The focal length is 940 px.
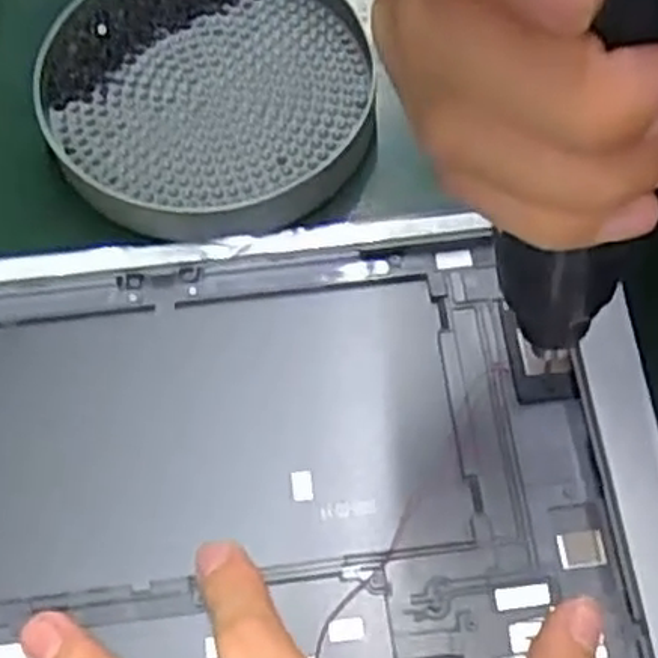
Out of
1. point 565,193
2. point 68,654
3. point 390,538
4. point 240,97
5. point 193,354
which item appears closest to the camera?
point 565,193

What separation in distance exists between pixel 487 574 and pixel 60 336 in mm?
154

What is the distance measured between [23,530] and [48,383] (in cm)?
4.9

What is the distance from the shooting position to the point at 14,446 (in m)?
0.292

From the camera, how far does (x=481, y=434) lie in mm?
282

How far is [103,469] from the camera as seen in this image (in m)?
0.287

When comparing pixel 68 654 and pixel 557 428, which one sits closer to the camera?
pixel 68 654

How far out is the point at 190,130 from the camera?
341mm

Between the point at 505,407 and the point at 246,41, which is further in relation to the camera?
the point at 246,41

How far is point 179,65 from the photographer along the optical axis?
1.168ft

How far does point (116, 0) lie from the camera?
1.185 ft

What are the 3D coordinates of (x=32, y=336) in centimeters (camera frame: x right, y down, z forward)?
(-9.4, 0.4, 30.7)

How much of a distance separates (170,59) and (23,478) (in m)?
0.161

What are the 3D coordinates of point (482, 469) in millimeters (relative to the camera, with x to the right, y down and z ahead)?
(46, 42, 276)

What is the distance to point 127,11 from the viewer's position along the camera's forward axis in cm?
36.0

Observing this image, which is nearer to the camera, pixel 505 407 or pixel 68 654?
pixel 68 654

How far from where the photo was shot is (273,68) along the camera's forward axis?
35.3cm

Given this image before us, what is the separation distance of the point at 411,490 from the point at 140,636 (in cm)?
8.8

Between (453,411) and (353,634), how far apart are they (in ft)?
0.249

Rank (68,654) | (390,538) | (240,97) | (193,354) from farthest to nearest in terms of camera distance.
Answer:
(240,97) > (193,354) > (390,538) > (68,654)

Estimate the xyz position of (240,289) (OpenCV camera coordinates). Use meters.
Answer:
(-0.028, -0.011, 0.312)

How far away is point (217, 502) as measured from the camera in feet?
0.911

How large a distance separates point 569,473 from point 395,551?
5.8 centimetres
